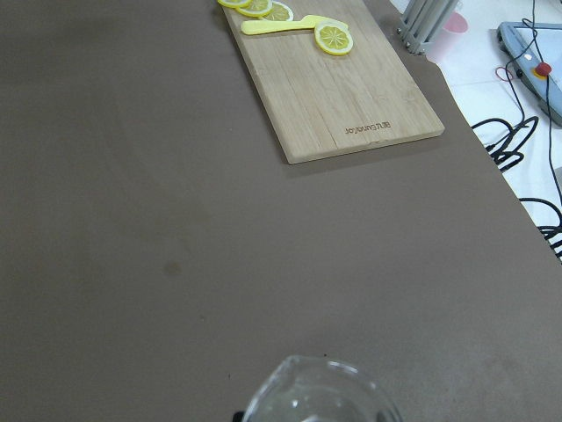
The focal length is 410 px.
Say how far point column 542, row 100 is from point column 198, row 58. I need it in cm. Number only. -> 69.0
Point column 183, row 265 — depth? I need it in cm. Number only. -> 41.7
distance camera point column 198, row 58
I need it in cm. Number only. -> 56.3
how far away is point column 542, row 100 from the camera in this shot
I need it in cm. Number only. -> 81.8
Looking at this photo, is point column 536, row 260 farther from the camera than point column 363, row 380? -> Yes.
